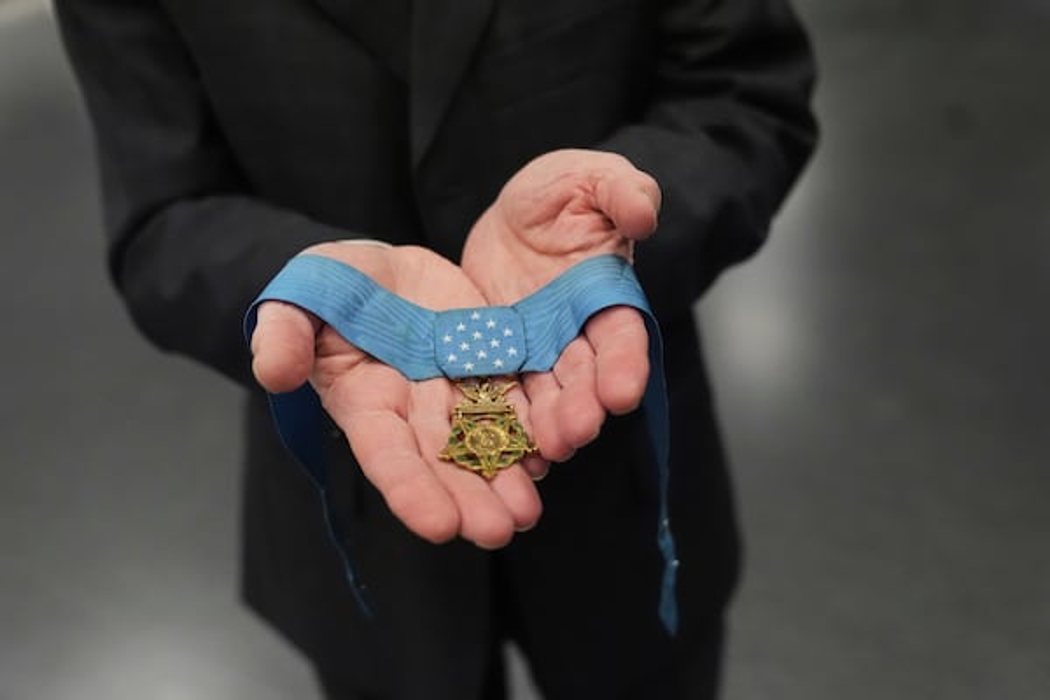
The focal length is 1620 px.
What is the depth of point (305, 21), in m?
0.776
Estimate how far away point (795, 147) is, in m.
0.843
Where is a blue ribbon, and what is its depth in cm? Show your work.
Location: (462, 357)
Opposite edges: (245, 329), (665, 389)
Size in the image = √((665 − 245)² + (389 − 329)²) = 424 px
Actual size ≈ 18.1 cm
Distance = focal length × actual size ÷ size in the image = 1620 × 18.1 ÷ 424 = 69.2 cm
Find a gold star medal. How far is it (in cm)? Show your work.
Location: (485, 429)
Opposite edges: (483, 380), (489, 478)
Size in the image = √((489 − 483)² + (478 − 380)²) = 98 px
Actual size ≈ 4.1 cm
Distance = focal length × actual size ÷ size in the image = 1620 × 4.1 ÷ 98 = 67.8 cm
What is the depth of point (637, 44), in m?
0.816
